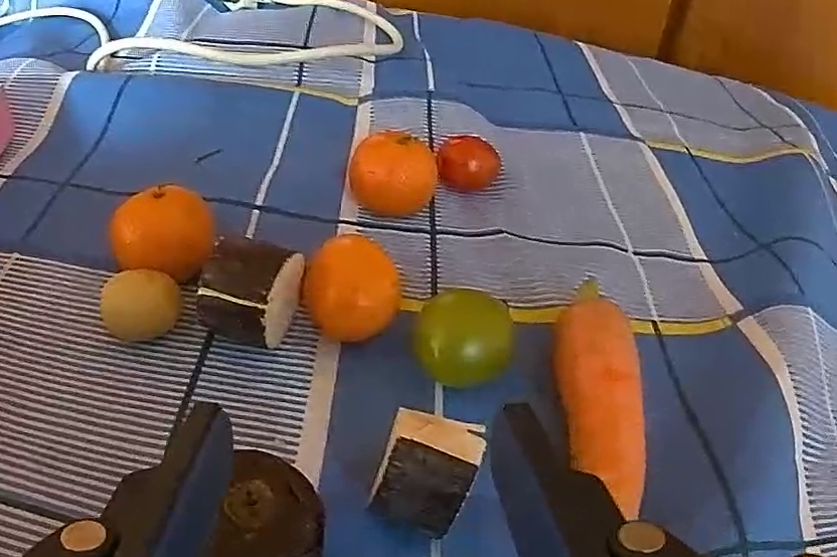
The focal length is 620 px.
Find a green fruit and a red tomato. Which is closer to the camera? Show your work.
Green fruit: pixel (465, 331), depth ≈ 19.1 cm
Red tomato: pixel (471, 163), depth ≈ 28.4 cm
Comparison: 19.1 < 28.4
Closer: green fruit
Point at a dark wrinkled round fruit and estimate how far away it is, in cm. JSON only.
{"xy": [264, 553], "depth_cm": 13.1}
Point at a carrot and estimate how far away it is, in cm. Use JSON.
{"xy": [594, 349], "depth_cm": 18.8}
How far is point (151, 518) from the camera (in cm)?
7.8
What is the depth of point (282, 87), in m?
0.347
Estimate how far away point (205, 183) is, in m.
0.279
